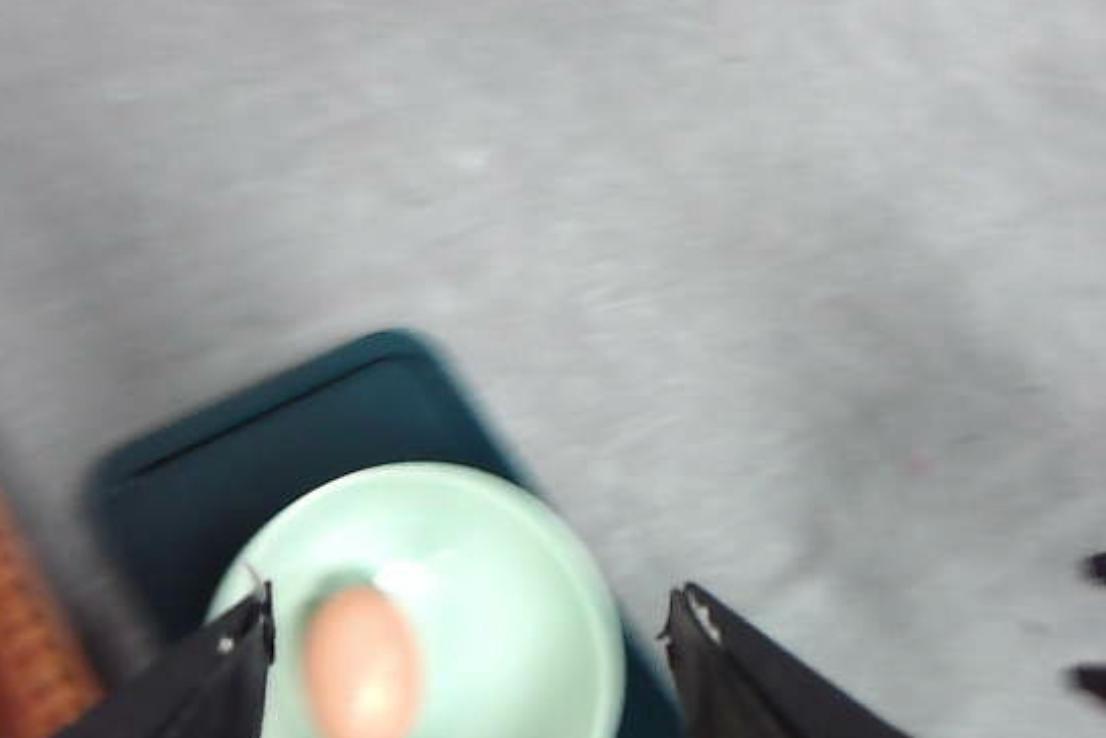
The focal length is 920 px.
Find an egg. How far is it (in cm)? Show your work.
Location: (361, 643)
Edge pixels: (304, 673), (420, 673)
Size in the image = 420 - 304 = 116 px
Real size ~ 4.3 cm
Distance = focal length * real size / size in the image = 920 * 4.3 / 116 = 34.1 cm
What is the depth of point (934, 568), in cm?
42.8
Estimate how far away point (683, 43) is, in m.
0.549
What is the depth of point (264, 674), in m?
0.118
